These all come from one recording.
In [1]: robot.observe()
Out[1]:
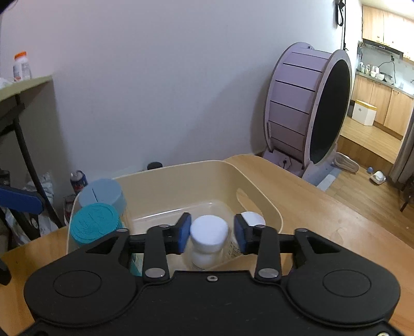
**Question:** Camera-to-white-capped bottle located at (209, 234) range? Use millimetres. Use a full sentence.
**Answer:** The picture puts the white-capped bottle located at (209, 234) at a depth of 137mm.

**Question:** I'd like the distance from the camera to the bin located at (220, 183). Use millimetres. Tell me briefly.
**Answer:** The bin located at (220, 183) is at a depth of 261mm.

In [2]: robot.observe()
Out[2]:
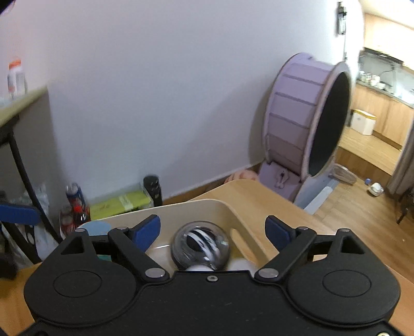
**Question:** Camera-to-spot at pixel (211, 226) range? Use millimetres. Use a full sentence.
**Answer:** From the viewpoint of this photo, the spot at pixel (211, 226) is 214mm away.

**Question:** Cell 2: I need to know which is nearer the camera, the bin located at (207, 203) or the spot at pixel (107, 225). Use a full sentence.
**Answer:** Of the bin located at (207, 203) and the spot at pixel (107, 225), the shallower in depth is the spot at pixel (107, 225).

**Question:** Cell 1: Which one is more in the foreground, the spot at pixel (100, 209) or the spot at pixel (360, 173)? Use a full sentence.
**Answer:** Between the spot at pixel (360, 173) and the spot at pixel (100, 209), the nearer to the camera turns out to be the spot at pixel (100, 209).

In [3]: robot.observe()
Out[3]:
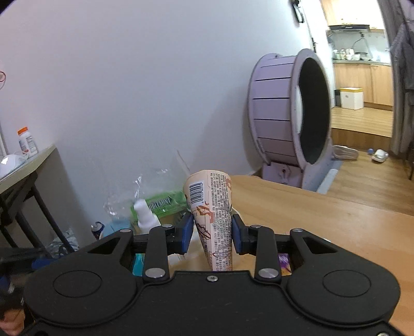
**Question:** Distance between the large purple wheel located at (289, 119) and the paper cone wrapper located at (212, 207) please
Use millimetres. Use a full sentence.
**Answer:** The real-world distance between the large purple wheel located at (289, 119) and the paper cone wrapper located at (212, 207) is approximately 869mm.

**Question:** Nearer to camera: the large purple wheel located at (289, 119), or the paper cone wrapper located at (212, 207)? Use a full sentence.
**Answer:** For the large purple wheel located at (289, 119) versus the paper cone wrapper located at (212, 207), closer to the camera is the paper cone wrapper.

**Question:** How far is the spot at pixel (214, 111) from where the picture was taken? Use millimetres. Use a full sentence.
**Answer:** Measured from the camera, the spot at pixel (214, 111) is 1030mm away.

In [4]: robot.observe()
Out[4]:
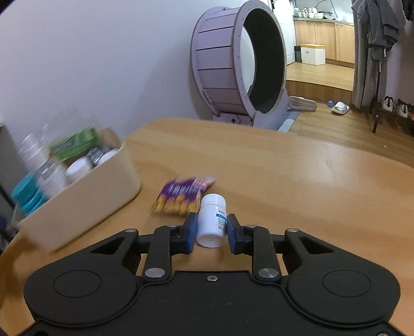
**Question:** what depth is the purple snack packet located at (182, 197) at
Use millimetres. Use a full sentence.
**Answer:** From the lens, the purple snack packet located at (182, 197) is about 202mm away.

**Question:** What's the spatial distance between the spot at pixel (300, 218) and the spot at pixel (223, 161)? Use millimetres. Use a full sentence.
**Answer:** Measured in 3D, the distance from the spot at pixel (300, 218) to the spot at pixel (223, 161) is 128mm.

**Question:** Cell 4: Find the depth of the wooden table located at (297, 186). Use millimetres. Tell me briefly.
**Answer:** The depth of the wooden table located at (297, 186) is 199mm.

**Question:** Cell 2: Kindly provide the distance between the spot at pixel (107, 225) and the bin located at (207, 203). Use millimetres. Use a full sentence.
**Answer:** The Euclidean distance from the spot at pixel (107, 225) to the bin located at (207, 203) measures 122mm.

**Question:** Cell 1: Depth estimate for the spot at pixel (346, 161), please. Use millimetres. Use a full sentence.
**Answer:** From the lens, the spot at pixel (346, 161) is about 1349mm away.

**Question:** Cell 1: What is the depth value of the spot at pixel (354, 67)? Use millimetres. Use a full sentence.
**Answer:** The distance between the camera and the spot at pixel (354, 67) comes out to 2039mm.

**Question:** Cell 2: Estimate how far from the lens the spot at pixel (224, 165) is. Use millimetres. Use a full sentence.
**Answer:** The spot at pixel (224, 165) lies at roughly 1132mm from the camera.

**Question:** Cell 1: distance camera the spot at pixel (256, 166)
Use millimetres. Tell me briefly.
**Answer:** The scene depth at the spot at pixel (256, 166) is 379mm.

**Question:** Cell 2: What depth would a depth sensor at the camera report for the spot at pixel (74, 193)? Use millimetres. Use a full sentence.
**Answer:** From where the picture was taken, the spot at pixel (74, 193) is about 533mm away.

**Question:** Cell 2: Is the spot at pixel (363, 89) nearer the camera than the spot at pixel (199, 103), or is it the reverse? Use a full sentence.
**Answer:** Out of the spot at pixel (363, 89) and the spot at pixel (199, 103), closest to the camera is the spot at pixel (199, 103).

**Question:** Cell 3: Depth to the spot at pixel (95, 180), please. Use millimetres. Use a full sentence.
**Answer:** The picture puts the spot at pixel (95, 180) at a depth of 706mm.

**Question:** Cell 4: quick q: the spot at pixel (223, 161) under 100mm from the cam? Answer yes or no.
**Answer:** No.

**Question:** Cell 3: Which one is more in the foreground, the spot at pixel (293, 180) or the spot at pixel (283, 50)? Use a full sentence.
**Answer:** Between the spot at pixel (293, 180) and the spot at pixel (283, 50), the one more in the foreground is the spot at pixel (293, 180).

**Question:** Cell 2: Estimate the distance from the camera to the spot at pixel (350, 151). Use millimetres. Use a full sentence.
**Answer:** Measured from the camera, the spot at pixel (350, 151) is 1535mm away.

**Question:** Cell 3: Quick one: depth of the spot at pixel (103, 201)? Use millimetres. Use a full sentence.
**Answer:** The spot at pixel (103, 201) has a depth from the camera of 744mm.

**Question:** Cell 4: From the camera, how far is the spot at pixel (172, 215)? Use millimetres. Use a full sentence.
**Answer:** The estimated depth of the spot at pixel (172, 215) from the camera is 204mm.

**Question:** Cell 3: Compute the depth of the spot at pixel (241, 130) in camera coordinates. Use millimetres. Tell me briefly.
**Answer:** The depth of the spot at pixel (241, 130) is 1209mm.

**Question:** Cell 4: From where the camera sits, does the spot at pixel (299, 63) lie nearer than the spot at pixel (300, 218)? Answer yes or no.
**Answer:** No.

